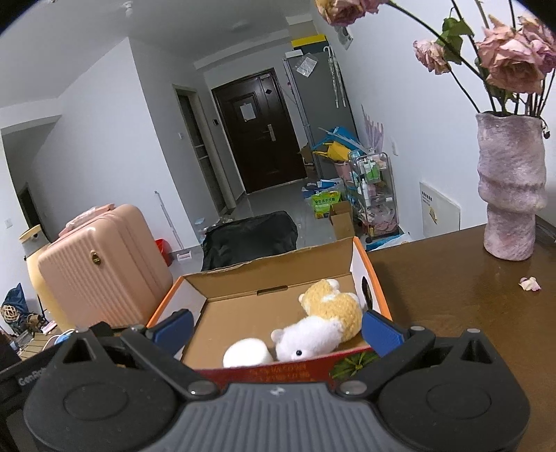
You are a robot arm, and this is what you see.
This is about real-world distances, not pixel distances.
A straight line from the spot at (87,351) to the spot at (399,49) would be 1.40m long.
A straight line from the spot at (255,42) to the spot at (143,104) would be 2.47m long.
A straight line from the spot at (337,214) to the spot at (228,116) would be 3.32m long.
The spot at (399,49) has a depth from the camera of 0.84m.
Looking through the camera, the spot at (228,116) is about 4.18m away.
